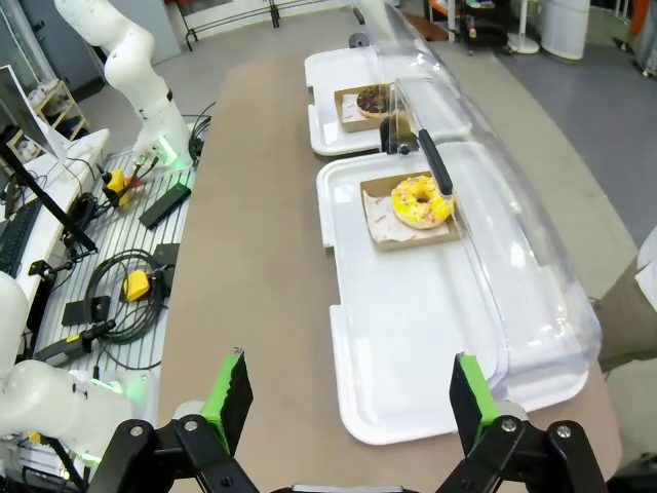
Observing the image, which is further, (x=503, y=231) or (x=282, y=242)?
(x=282, y=242)

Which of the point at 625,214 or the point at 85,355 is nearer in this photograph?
the point at 85,355

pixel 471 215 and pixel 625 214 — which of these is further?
pixel 625 214

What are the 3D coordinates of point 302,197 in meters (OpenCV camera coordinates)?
(-0.047, -0.100, 0.634)

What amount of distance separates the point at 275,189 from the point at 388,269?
267mm

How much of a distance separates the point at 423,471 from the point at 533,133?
220.3cm

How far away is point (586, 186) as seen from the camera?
5.450ft

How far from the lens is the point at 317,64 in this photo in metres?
0.899

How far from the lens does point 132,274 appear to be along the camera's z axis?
2.436ft

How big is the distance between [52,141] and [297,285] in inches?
38.09

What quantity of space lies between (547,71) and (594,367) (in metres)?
2.946

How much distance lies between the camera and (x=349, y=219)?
579 millimetres

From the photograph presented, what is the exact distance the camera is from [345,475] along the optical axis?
1.224 ft

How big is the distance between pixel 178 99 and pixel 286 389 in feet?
9.945

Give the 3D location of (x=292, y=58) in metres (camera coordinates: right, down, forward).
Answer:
(-0.111, -0.584, 0.992)

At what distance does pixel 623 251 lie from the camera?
1.398m

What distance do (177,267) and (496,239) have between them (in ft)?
1.632

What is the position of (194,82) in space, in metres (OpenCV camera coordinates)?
(-1.199, -1.537, 2.915)

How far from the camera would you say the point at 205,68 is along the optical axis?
3.086 m

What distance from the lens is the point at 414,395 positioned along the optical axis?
40.6 centimetres

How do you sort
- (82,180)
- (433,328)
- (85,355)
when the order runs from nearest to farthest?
(433,328)
(85,355)
(82,180)

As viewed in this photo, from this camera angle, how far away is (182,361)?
0.490 metres

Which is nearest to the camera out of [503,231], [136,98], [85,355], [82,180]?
[503,231]
